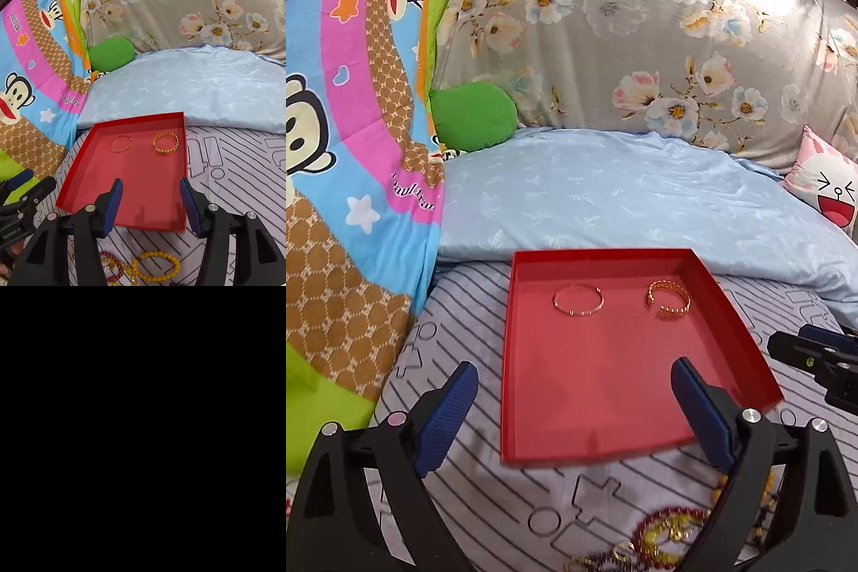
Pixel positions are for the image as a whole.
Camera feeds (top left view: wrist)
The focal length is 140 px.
Operator: Please compute the straight-line distance between the folded quilt at (205, 88) and the bed at (249, 175). In millimeters, please.
Robot: 292 mm
Operator: Depth reading at the tray at (97, 132)? In millimeters, please.
Robot: 374 mm
Operator: depth of the bed at (249, 175)
In millimeters, please.
Robot: 189 mm
Operator: Q: distance between the tray at (97, 132) and point (245, 90)? In millimeters, please.
Robot: 470 mm
Operator: Report the depth value at point (171, 130). In millimeters, please.
Robot: 326 mm
Operator: What distance is point (245, 90) from the camera at? In millimeters, please.
Robot: 317 mm
Operator: What's the distance from my viewpoint to point (45, 83)? In millimeters, please.
Robot: 434 mm
Operator: Which is closer to the camera if you compare the folded quilt at (205, 88) and point (126, 91)?
Robot: the folded quilt at (205, 88)
